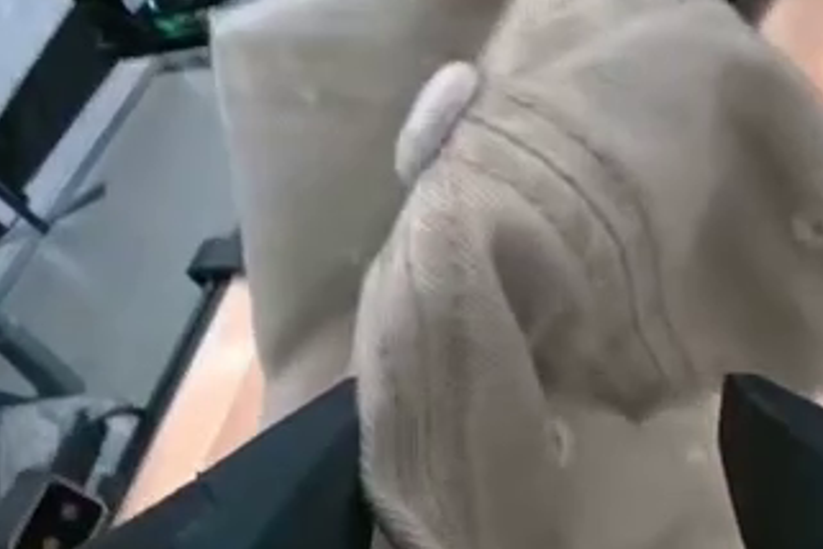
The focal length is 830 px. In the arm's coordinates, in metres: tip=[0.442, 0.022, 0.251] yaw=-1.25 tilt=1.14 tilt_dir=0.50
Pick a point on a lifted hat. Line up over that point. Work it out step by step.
Lifted hat: at (537, 262)
Spot straight below the gripper: (545, 407)
Offset right in the image ≈ 0.005 m
Offset up in the image ≈ 0.007 m
Image right, in the arm's axes = (cos(yaw), sin(yaw)) = (cos(-1.25), sin(-1.25)) = (0.315, -0.949)
Image up, in the arm's axes = (-sin(yaw), cos(yaw)) = (0.949, 0.315)
Move = offset right * image right + offset up * image up = 0.005 * (0.315, -0.949) + 0.007 * (0.949, 0.315) = (0.008, -0.003) m
New position = tip + move = (0.442, 0.022) + (0.008, -0.003) = (0.450, 0.019) m
Length of the move = sqrt(0.008^2 + (-0.003)^2) = 0.009 m
Lined up before the move (within 0.02 m)? 0.009 < 0.02, so yes
